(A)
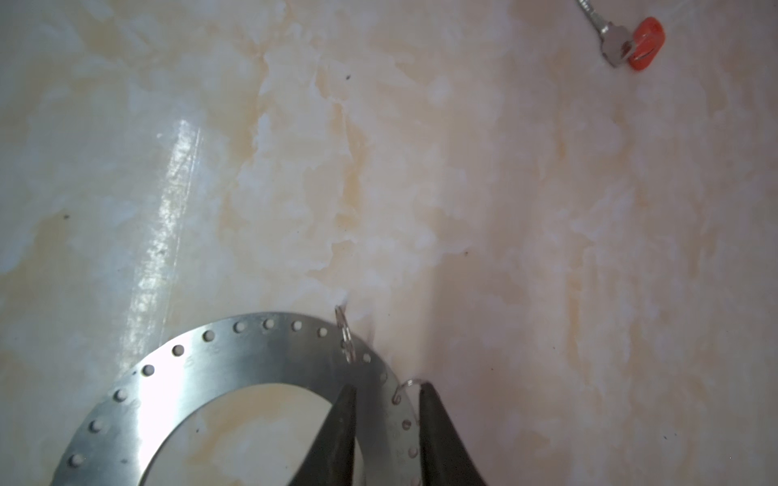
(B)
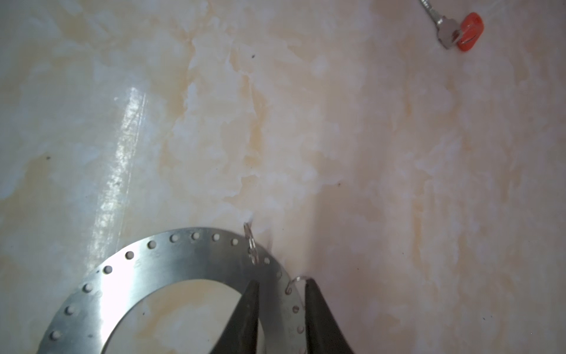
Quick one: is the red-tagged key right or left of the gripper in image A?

right

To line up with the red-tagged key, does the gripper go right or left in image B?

right

